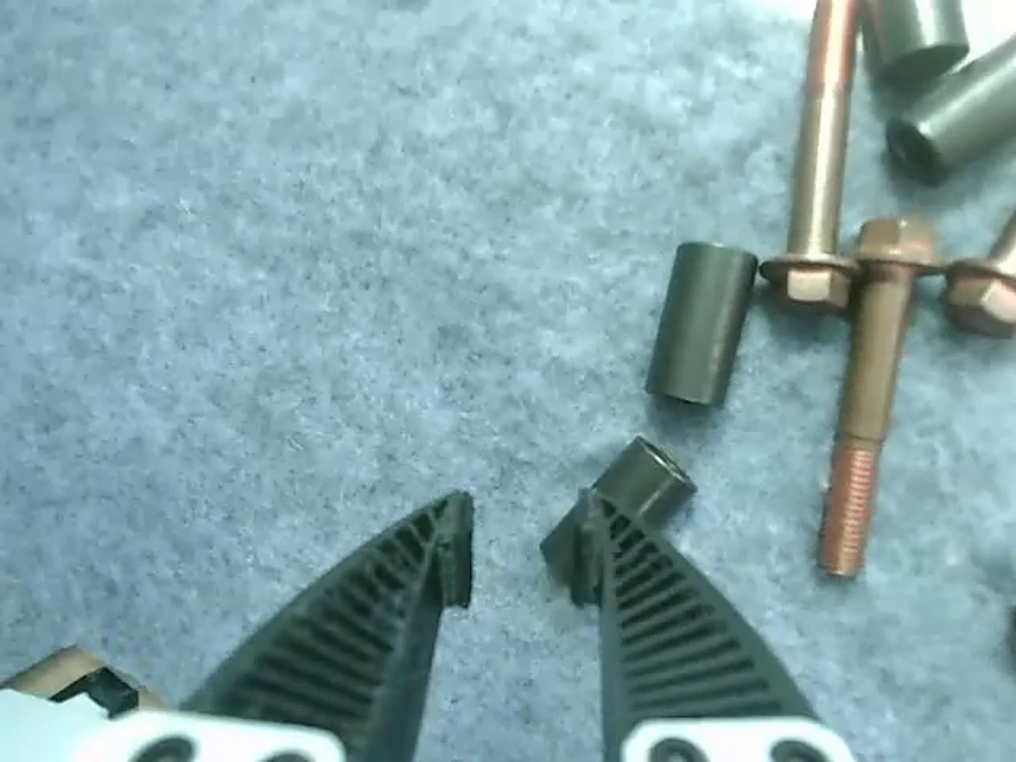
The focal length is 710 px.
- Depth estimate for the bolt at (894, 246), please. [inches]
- Around 6 in
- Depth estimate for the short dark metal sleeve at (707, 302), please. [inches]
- Around 6 in
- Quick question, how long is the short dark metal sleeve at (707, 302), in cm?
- Around 3 cm
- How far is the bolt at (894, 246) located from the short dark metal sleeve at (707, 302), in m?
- Around 0.04 m
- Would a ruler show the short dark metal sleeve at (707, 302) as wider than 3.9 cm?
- No
